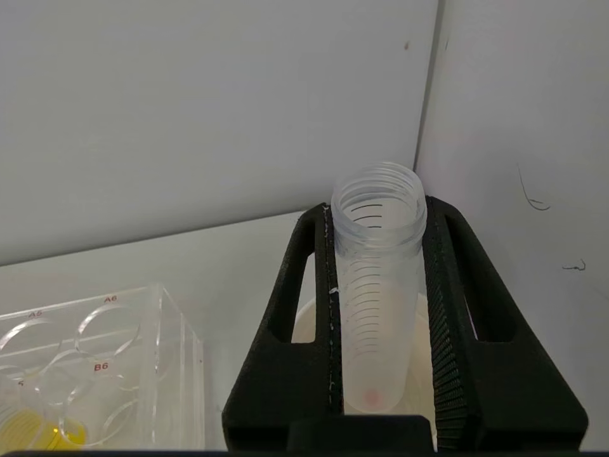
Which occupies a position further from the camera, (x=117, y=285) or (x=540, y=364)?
(x=117, y=285)

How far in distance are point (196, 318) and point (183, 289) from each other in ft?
0.09

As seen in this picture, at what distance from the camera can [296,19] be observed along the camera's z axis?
246 mm

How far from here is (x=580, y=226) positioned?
0.557 ft

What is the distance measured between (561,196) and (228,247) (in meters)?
0.24

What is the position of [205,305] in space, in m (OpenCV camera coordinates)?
(-0.069, 0.054, 0.298)

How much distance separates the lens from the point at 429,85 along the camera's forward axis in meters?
0.29

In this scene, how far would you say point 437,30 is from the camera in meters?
0.26

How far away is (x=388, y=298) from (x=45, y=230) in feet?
0.97

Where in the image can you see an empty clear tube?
(377, 285)

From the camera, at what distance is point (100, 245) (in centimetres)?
35.0

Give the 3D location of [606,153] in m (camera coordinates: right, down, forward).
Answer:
(0.117, -0.029, 0.148)

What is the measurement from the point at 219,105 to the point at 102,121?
2.86 inches

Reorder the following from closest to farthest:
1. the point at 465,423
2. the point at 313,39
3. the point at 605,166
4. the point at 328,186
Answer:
the point at 465,423
the point at 605,166
the point at 313,39
the point at 328,186

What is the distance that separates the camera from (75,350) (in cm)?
23.0

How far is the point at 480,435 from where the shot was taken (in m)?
0.06

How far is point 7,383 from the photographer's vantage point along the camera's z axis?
0.664 feet
